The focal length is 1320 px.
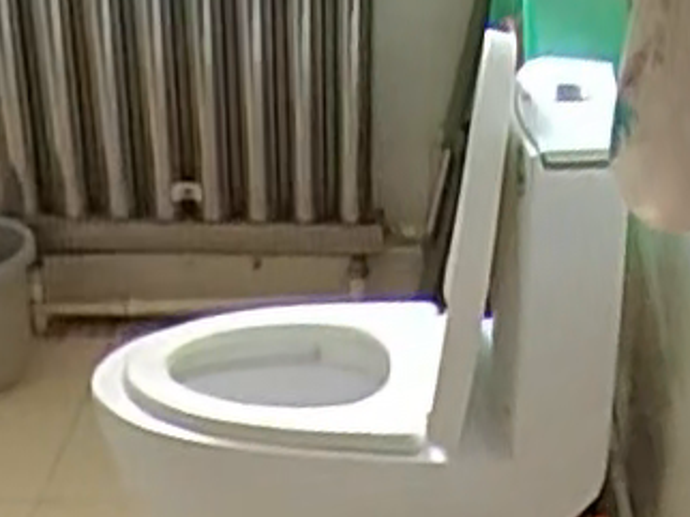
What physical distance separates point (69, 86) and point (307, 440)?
1070 mm

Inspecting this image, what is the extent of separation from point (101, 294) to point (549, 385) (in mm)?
1154

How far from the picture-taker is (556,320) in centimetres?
154.6

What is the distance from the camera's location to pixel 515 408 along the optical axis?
1.548m

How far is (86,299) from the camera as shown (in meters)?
2.510

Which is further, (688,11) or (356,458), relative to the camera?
(356,458)

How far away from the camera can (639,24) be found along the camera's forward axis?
37.19 inches

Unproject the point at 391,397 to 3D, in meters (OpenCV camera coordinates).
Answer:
(0.061, 0.184, 1.742)

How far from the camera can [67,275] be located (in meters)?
2.433

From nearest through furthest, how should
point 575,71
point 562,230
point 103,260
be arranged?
1. point 562,230
2. point 575,71
3. point 103,260

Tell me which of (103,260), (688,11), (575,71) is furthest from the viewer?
(103,260)

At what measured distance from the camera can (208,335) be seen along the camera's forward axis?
5.869 feet

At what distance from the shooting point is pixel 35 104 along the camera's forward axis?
2422mm

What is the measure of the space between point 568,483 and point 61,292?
1234 mm

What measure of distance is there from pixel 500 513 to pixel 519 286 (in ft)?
0.886

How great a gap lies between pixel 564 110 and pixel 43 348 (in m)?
1.324

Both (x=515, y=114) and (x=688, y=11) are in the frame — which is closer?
(x=688, y=11)

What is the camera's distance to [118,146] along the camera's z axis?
2571mm

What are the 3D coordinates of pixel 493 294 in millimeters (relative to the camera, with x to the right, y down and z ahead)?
(184, 45, 1630)

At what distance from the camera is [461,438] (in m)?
1.563

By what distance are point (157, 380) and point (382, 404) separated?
29.8 cm

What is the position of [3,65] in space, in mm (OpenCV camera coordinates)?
(-569, -320, 2297)

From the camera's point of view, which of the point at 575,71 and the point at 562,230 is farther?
the point at 575,71
